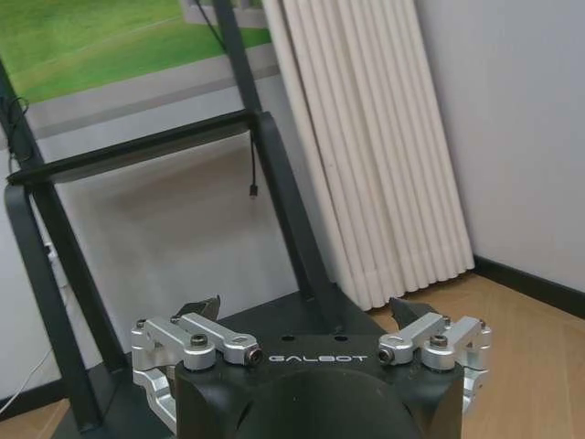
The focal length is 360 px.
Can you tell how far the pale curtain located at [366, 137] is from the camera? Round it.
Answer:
91 cm.
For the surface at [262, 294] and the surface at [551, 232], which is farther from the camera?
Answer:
The surface at [262, 294].
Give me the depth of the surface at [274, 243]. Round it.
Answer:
105 cm.
